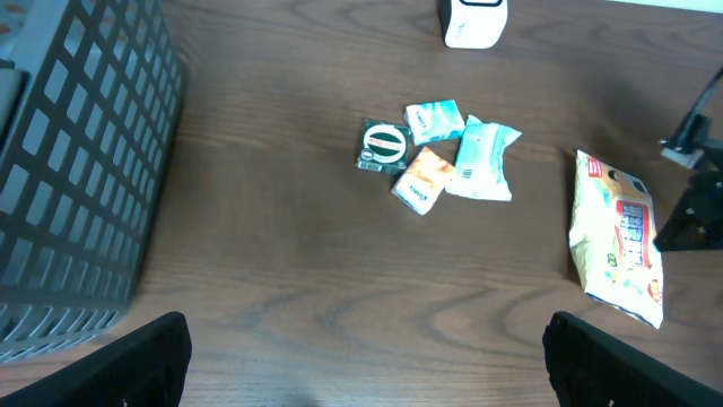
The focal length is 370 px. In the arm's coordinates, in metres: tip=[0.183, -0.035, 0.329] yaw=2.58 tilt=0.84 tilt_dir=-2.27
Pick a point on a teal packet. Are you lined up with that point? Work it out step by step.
Teal packet: pixel (433, 118)
Going straight down, the gripper lands at: (317, 343)
Gap right in the picture ~ 0.140 m
Gap up in the picture ~ 0.285 m
Picture right, in the arm's axes = (cos(yaw), sin(yaw)) = (cos(2.58), sin(2.58)) = (-0.846, 0.533)
Picture up, in the arm's axes = (-sin(yaw), cos(yaw)) = (-0.533, -0.846)
Move = gap right * picture right + gap up * picture up = 0.140 * (-0.846, 0.533) + 0.285 * (-0.533, -0.846) = (-0.270, -0.166) m
Goal = tip + move = (0.183, -0.035) + (-0.270, -0.166) = (-0.087, -0.201) m
Length of the move = sqrt((-0.270)**2 + (-0.166)**2) = 0.317 m
Lined up (within 0.02 m)? 0.317 >= 0.02, so no
